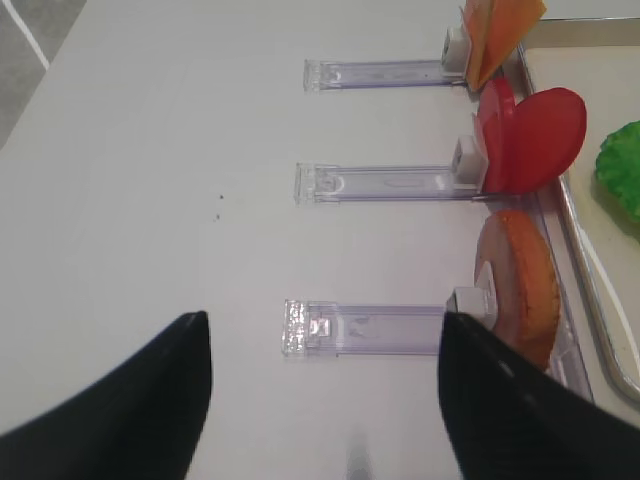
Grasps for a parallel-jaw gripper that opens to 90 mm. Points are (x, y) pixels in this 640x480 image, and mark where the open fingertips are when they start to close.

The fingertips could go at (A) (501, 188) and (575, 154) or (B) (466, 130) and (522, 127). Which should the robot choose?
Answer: B

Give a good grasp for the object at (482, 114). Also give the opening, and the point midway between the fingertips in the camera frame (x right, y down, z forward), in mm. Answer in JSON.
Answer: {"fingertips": [[453, 138], [537, 129]], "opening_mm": 60, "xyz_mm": [126, -60, 356]}

